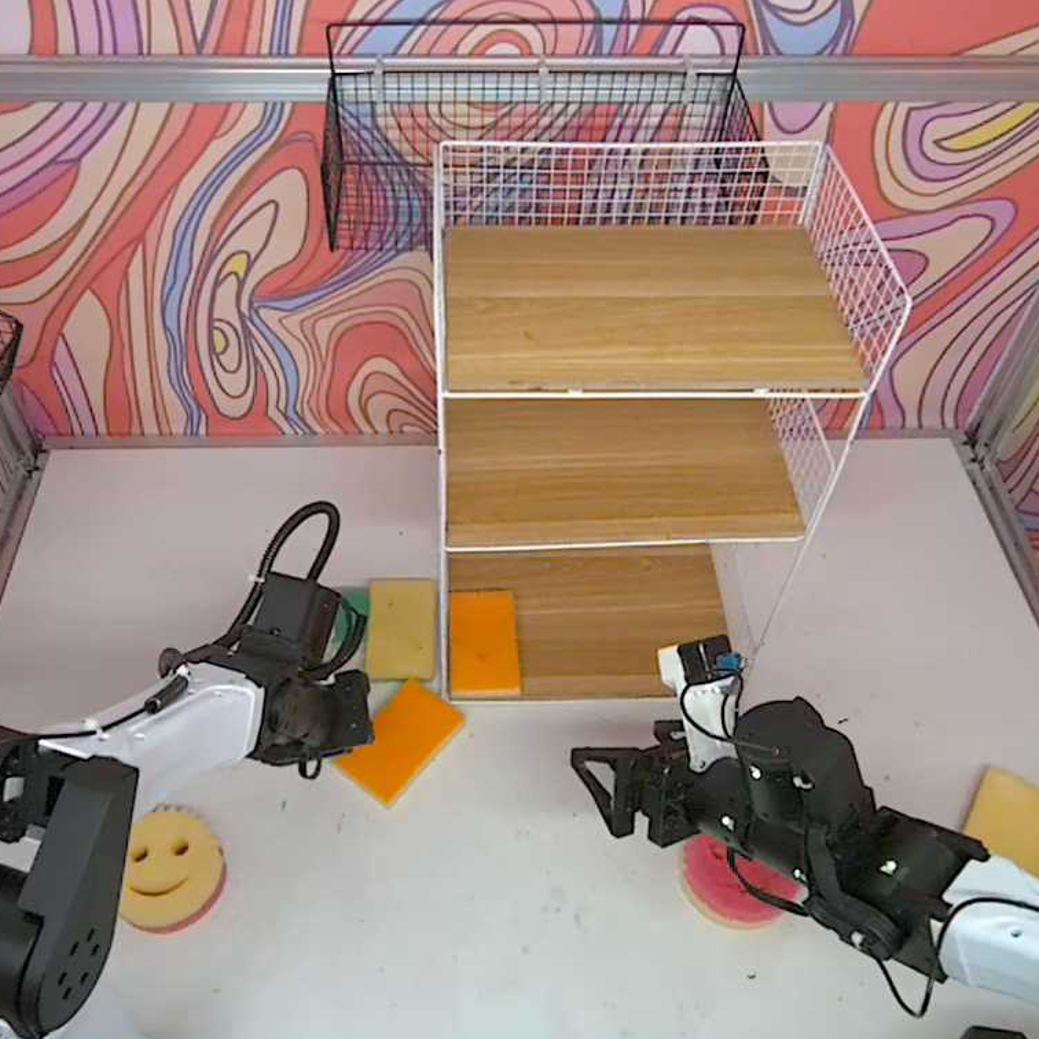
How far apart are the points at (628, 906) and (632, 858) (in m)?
0.042
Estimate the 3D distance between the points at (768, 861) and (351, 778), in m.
0.407
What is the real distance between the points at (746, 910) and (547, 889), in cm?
16.8
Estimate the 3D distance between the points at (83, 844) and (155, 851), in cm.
37.9
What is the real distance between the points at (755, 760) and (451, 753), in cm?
39.3
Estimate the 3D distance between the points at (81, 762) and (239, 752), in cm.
16.3
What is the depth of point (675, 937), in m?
0.856
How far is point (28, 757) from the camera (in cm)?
51.1
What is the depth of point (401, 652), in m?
1.020
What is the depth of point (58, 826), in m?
0.473
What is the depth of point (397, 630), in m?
1.041
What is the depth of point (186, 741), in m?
0.589
